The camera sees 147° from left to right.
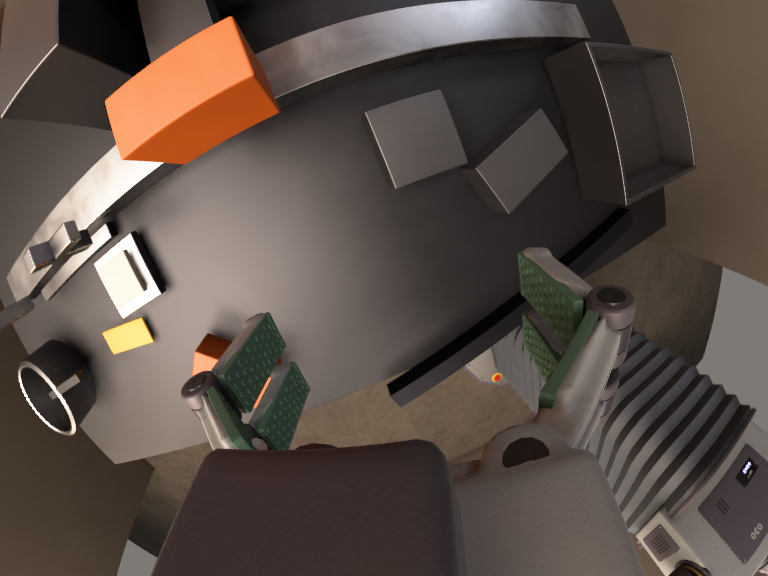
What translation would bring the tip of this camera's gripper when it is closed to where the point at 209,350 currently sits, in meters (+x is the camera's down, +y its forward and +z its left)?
(0.057, 0.188, 0.223)

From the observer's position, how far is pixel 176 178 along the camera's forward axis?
0.927 ft

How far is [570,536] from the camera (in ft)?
0.081

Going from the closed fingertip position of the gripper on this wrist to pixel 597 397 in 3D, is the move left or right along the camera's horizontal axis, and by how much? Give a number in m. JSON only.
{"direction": "right", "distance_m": 0.040}

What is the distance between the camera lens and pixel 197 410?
0.086m

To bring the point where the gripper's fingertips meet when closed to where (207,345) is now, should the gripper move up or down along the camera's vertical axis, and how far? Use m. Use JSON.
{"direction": "down", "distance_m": 0.053}

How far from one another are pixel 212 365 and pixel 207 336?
0.047 meters

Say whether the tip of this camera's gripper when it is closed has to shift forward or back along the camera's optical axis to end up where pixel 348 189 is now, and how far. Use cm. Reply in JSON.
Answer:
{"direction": "forward", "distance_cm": 19.4}

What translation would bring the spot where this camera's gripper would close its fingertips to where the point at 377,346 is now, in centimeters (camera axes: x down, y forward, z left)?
(6.0, 26.9, 1.7)

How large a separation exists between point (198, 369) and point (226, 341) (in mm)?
56

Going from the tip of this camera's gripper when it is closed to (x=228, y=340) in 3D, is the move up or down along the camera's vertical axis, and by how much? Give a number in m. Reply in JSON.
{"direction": "down", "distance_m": 0.050}

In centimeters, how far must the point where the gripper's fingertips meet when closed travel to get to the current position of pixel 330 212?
23.6

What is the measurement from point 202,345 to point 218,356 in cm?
2.8

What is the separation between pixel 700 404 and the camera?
33.4 cm

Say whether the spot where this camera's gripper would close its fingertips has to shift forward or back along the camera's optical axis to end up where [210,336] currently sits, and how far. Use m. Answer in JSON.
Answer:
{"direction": "forward", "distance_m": 0.214}

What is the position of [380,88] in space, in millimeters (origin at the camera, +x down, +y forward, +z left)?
(-230, 293, 4)

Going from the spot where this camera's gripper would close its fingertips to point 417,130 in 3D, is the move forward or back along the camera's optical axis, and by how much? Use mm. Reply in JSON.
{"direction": "forward", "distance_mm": 149}

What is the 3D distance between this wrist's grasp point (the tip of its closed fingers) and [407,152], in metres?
0.224

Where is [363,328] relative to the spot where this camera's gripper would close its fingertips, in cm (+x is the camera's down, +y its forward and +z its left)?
(3.3, 25.6, 3.5)

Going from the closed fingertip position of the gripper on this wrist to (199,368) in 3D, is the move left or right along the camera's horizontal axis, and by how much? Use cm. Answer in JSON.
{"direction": "left", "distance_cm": 23.7}
